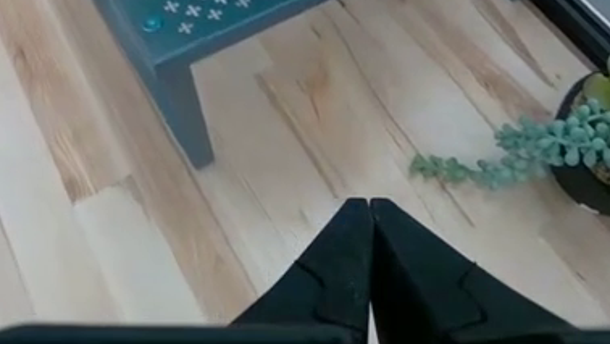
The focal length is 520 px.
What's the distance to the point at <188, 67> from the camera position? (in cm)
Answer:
Around 26.3 centimetres
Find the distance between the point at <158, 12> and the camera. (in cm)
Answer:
Around 26.1 centimetres
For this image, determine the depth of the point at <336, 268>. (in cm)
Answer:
Around 7.4 centimetres
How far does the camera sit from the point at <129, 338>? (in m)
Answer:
Around 0.036 metres
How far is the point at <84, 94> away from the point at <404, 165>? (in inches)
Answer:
Around 9.7 inches
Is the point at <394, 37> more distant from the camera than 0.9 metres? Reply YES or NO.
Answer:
NO
